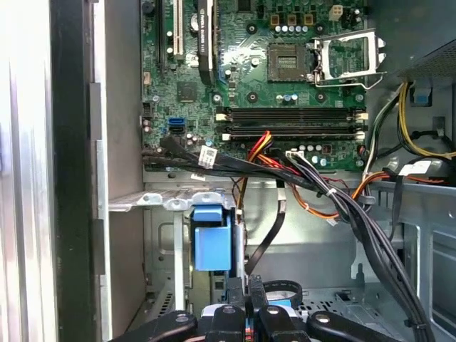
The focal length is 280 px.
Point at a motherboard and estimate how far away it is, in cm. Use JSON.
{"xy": [230, 65], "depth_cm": 30.7}
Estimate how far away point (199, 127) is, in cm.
30.8
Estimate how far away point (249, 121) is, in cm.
29.8
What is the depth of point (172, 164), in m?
0.257
